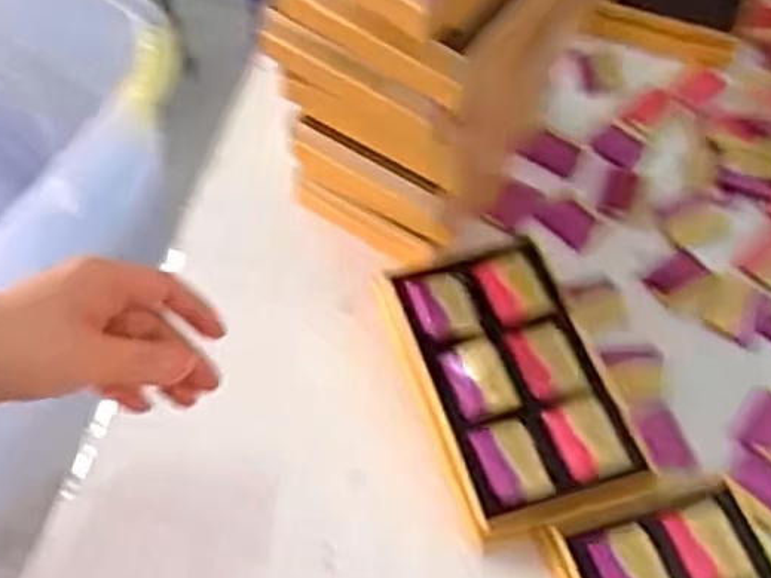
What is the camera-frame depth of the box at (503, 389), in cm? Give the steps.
Edge pixels: (469, 251), (571, 514)
Actual size across the line of sight ≈ 16.5 cm
Apparent size = √((571 - 469)² + (514 - 251)²) = 282 px
Focal length ≈ 950 px
Depth = focal length · actual size / apparent size = 950 · 16.5 / 282 = 55.6 cm
